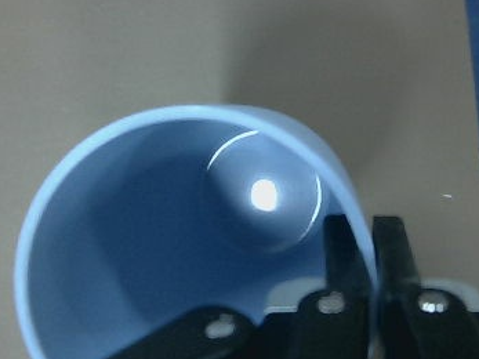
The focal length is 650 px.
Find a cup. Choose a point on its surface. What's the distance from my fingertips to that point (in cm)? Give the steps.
Where the fingertips would meet: at (365, 258), depth ≈ 15.9 cm
Cup: at (144, 240), depth ≈ 20.6 cm
Ahead = object depth - fingertip depth = 20.6 - 15.9 = 4.7 cm
Right of the fingertips ≈ -6.7 cm
Down from the fingertips ≈ 0.6 cm
Total distance = √(ahead² + right² + down²) = √(4.7² + (-6.7)² + 0.6²) = 8.2 cm
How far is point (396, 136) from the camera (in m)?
0.281
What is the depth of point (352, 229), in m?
0.151
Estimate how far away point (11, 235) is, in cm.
28.3
